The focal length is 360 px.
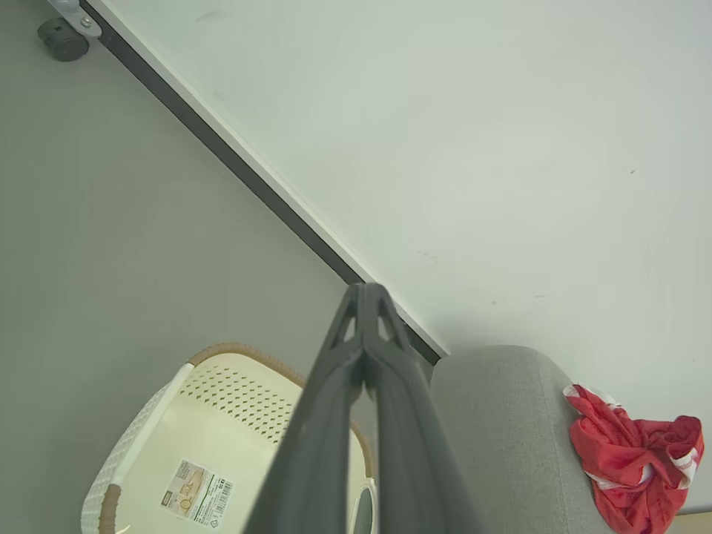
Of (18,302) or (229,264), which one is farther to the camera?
(229,264)

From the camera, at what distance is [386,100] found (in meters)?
0.58

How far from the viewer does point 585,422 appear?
54.4 cm

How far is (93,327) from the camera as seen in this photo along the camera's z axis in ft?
1.39

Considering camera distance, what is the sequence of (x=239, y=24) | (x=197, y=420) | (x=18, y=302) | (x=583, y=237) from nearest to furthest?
(x=18, y=302) < (x=197, y=420) < (x=239, y=24) < (x=583, y=237)

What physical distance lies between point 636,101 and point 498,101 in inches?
7.80

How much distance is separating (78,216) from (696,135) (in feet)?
2.91

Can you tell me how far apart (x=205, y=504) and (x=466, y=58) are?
700 millimetres

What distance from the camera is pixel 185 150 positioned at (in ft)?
2.14

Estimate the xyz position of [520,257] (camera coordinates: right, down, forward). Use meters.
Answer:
(0.326, -0.018, 0.709)

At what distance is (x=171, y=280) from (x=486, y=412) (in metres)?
0.55

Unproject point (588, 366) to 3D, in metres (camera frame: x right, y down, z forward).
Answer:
(0.569, 0.244, 0.851)

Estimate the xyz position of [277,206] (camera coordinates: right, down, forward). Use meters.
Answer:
(-0.159, -0.122, 0.742)

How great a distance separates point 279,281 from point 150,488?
0.38 m

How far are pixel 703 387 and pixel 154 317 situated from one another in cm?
119.7

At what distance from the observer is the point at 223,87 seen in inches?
24.46

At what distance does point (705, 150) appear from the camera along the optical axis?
0.53 metres

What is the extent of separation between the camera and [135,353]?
448 mm

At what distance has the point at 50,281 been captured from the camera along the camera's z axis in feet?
1.35

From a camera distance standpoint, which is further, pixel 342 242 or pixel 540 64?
pixel 342 242

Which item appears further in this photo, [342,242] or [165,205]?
[342,242]

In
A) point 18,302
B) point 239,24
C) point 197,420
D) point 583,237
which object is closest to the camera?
point 18,302

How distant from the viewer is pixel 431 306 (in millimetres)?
830
